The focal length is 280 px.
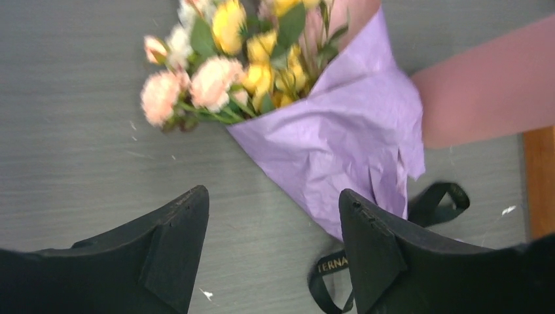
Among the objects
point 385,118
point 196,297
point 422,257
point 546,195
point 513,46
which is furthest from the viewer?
point 546,195

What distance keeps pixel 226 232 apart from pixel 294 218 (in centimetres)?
9.7

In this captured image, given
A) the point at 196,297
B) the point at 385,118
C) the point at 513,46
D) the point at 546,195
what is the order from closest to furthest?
the point at 513,46, the point at 385,118, the point at 196,297, the point at 546,195

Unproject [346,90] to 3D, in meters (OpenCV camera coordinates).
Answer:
(0.081, -0.079, 0.329)

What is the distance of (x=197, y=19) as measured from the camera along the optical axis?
0.334 metres

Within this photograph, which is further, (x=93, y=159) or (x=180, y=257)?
(x=93, y=159)

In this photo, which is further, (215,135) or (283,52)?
(215,135)

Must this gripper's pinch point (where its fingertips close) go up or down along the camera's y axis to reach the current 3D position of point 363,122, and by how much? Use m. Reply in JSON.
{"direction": "up", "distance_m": 0.062}

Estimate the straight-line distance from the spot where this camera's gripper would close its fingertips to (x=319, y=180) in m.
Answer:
0.215

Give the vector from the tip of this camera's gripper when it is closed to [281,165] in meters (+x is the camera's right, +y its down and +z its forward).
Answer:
(0.008, -0.009, 0.211)

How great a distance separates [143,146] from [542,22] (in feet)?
1.461

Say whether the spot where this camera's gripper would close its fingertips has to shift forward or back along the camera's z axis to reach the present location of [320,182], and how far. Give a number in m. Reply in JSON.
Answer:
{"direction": "forward", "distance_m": 0.209}

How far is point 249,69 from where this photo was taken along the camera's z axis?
0.356m

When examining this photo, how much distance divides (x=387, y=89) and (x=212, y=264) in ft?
1.045

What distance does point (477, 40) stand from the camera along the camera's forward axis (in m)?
0.478

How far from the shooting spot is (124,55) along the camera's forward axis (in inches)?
14.70

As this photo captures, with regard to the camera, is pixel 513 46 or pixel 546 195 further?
pixel 546 195

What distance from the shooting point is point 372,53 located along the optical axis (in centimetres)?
34.0

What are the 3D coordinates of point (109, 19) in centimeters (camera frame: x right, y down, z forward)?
(-22.4, -18.6, 37.3)

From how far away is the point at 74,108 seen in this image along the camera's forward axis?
1.177 ft

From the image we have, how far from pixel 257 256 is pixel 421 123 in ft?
0.921

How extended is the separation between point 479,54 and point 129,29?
16.88 inches

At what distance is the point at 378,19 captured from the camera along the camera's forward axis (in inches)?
13.32

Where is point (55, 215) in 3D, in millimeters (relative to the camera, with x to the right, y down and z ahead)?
(-276, 71, 348)

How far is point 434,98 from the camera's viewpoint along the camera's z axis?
35.6 cm

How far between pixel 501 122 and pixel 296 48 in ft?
0.802

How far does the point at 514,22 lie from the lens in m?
0.495
